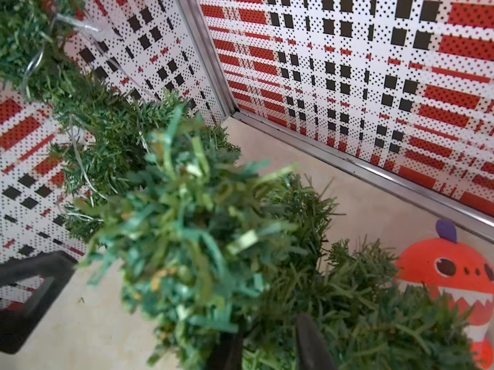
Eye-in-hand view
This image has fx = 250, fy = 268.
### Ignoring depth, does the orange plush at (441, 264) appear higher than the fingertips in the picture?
Yes.

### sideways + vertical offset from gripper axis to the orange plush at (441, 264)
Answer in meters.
Move the gripper 0.219 meters to the right and 0.122 meters down.

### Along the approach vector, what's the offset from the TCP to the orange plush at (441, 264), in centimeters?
Roughly 18.3 centimeters ahead of the tips.

